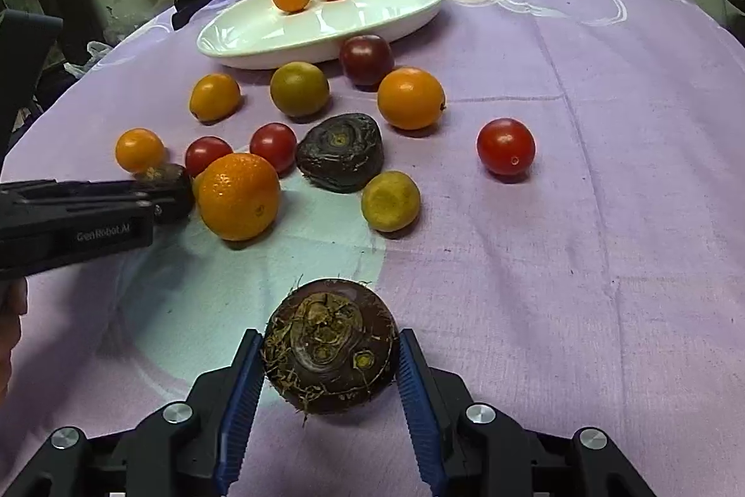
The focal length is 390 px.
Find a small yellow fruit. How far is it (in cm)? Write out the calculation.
Position in the image: (390, 202)
Endpoints: (391, 171), (391, 232)
Span in the image = 232 - 171 = 61 px
Actual span ≈ 2.7 cm
Distance = focal length * actual span / span in the image = 390 * 2.7 / 61 = 17.3 cm
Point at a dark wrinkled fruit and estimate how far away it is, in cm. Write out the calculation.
Position in the image: (330, 351)
Endpoints: (263, 347), (398, 343)
Span in the image = sqrt((398 - 263)^2 + (347 - 343)^2) = 135 px
Actual span ≈ 3.9 cm
Distance = focal length * actual span / span in the image = 390 * 3.9 / 135 = 11.3 cm
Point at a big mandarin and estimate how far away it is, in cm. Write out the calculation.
Position in the image: (238, 188)
Endpoints: (238, 153), (238, 241)
Span in the image = 241 - 153 = 88 px
Actual span ≈ 4.2 cm
Distance = focal length * actual span / span in the image = 390 * 4.2 / 88 = 18.6 cm
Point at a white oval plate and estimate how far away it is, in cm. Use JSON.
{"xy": [390, 2], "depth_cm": 35.6}
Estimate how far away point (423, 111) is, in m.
0.20
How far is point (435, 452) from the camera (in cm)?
7.0
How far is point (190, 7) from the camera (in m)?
0.55
